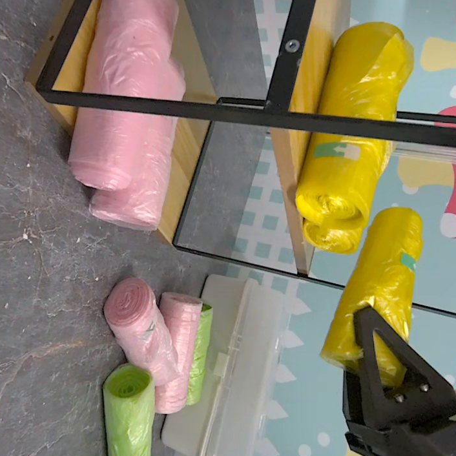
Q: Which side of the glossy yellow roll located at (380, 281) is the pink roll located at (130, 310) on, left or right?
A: Left
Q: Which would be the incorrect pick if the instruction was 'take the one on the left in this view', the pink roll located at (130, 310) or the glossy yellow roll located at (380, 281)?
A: The glossy yellow roll
